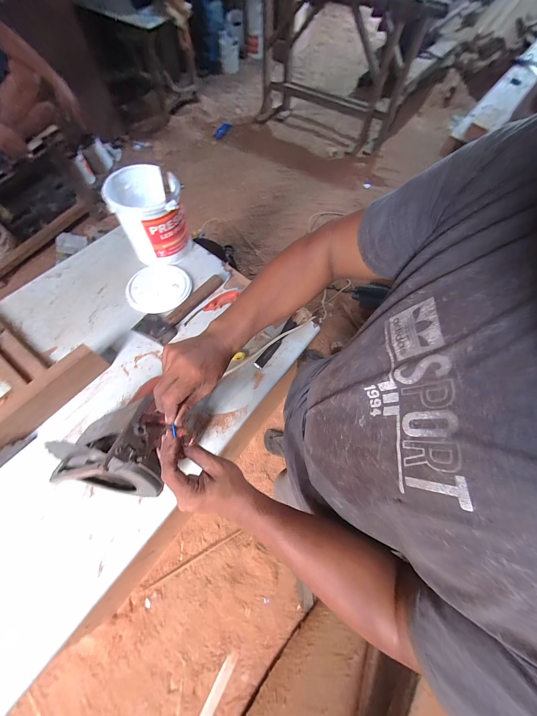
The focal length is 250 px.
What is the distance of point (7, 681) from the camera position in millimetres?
407

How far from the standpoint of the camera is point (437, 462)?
0.644 feet

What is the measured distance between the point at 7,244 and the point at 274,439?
1968 millimetres

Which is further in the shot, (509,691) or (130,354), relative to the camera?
(130,354)

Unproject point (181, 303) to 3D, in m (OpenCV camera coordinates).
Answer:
(-0.246, -0.153, 0.707)

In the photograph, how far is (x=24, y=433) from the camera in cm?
53.0

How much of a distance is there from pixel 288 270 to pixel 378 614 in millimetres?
449

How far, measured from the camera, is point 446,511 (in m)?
0.18

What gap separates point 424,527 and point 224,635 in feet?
4.19

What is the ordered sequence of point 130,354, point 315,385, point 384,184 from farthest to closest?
point 384,184, point 130,354, point 315,385

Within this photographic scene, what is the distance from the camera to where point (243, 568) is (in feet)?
3.56

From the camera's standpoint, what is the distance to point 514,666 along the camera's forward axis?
157 millimetres

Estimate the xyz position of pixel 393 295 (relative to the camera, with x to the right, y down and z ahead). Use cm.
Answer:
(13.7, -6.9, 27.5)

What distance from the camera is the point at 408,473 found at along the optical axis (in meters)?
0.22

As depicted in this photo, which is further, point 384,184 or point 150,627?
point 384,184

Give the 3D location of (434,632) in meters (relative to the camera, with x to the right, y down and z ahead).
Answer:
(0.144, 0.237, 0.217)

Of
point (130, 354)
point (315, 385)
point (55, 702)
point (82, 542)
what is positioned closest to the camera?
point (315, 385)

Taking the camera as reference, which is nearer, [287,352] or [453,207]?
[453,207]

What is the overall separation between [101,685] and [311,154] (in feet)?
11.52

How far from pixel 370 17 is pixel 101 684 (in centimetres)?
336.3

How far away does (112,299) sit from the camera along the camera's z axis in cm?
70.9

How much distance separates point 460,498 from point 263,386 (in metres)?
0.49

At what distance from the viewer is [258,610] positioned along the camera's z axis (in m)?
1.03
